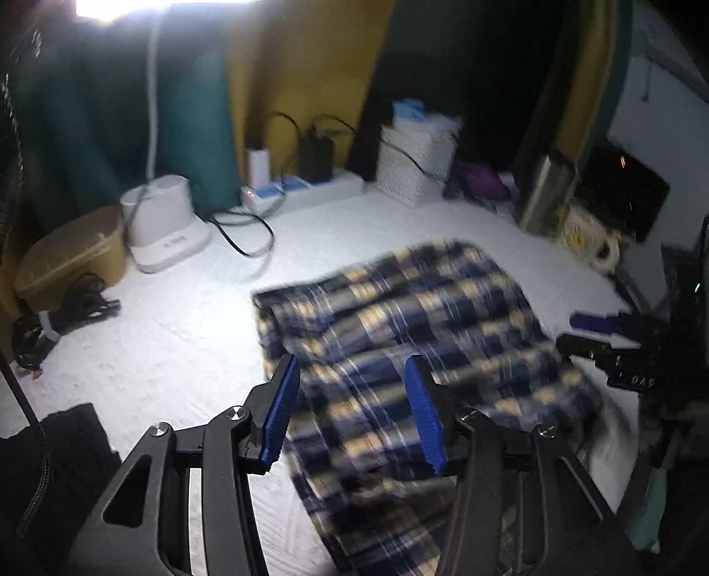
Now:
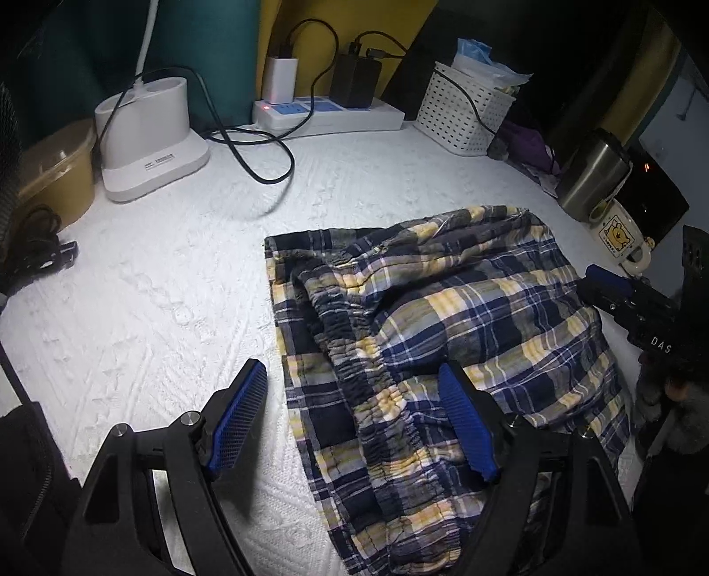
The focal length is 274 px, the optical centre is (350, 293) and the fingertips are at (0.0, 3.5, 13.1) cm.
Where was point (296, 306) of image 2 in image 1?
[272, 331]
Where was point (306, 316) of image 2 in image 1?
[280, 338]
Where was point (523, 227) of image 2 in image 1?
[451, 253]
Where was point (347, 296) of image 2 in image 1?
[302, 318]
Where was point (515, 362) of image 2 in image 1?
[433, 350]
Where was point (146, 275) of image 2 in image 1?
[175, 322]
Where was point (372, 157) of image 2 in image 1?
[339, 224]
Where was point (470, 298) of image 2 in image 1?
[391, 310]
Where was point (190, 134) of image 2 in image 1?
[195, 219]
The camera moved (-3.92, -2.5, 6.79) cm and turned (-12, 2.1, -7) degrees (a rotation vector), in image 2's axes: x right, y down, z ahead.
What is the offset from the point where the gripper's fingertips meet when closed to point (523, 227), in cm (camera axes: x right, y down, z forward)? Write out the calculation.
Same point in image 1: (451, 253)
Lens distortion: too large to triangulate
Estimated depth ≈ 17.6 cm
Right of the camera ≈ 13.3 cm
Down from the camera ≈ -5.0 cm
From the fingertips = (right, down, depth) − fingertips = (13.3, -5.0, 17.6) − (0.0, 3.5, 13.1) = (13.3, -8.5, 4.5) cm
Between the fingers? no
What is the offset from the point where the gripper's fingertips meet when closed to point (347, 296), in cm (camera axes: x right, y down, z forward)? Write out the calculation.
Same point in image 1: (302, 318)
Lens distortion: small
Corrected for the turn = (302, 318) rotated by (12, -2.1, 7) degrees = (292, 254)
Shift in x = 292 − 347 = -55 px
Pixels from centre = 292 − 350 = -58 px
Depth = (focal length × move right − pixels from centre × move ahead) ÷ shift = (274 × (-3.92) − (-58) × 6.79) ÷ (-55) = (-1074.08 − (-393.82)) ÷ (-55) = -680.26 ÷ (-55) = 12.4 cm
Right of the camera = (x − centre x) × depth ÷ focal length = (347 − 350) × 12.4 ÷ 274 = -0.1 cm
Down from the camera = (y − centre y) × depth ÷ focal length = (296 − 293) × 12.4 ÷ 274 = 0.1 cm
From the fingertips = (right, down, depth) − fingertips = (-0.1, 0.1, 12.4) − (0.0, 3.5, 13.1) = (-0.1, -3.4, -0.7) cm
Between the fingers? no
